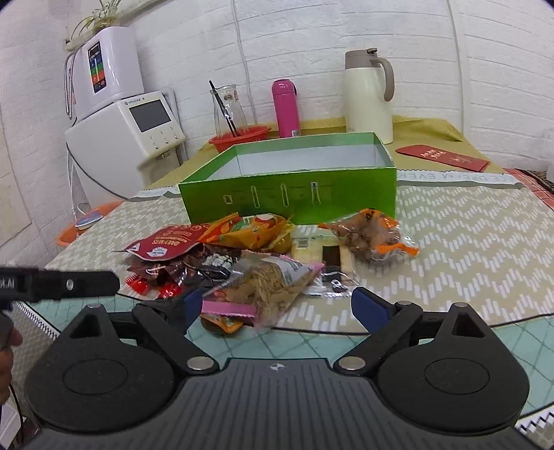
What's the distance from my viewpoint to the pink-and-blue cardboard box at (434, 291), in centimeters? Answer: There isn't a pink-and-blue cardboard box in this view.
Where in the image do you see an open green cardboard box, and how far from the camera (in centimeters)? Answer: (291, 190), 30.2 cm
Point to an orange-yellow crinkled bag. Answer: (256, 235)
